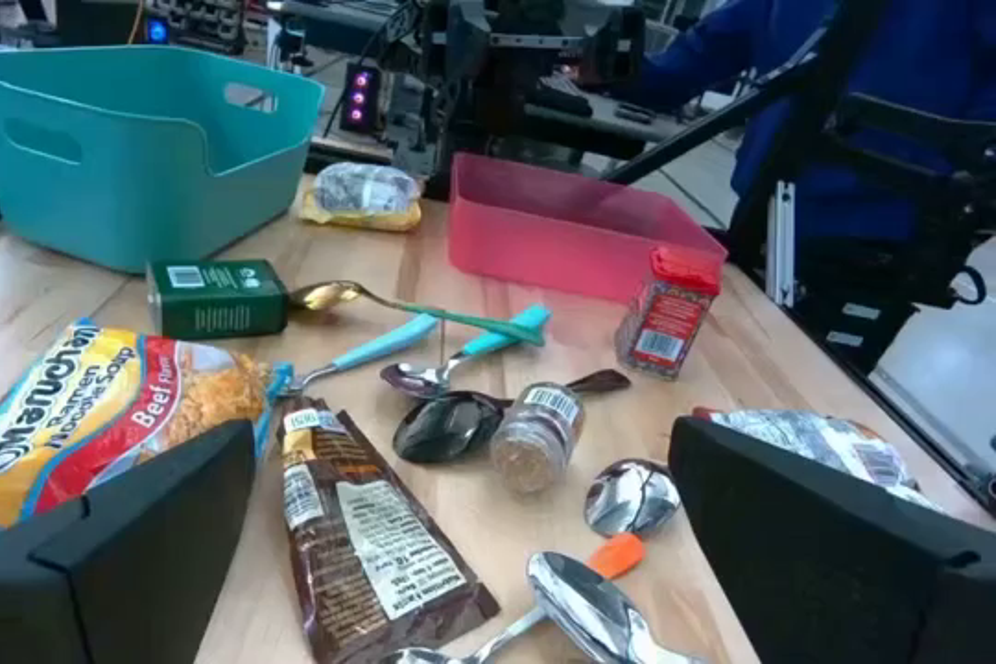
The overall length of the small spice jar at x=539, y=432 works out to 6.3 cm.
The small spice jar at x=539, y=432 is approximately 3.8 cm in width.
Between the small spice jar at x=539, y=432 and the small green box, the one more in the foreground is the small spice jar.
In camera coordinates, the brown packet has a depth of 24.6 cm.
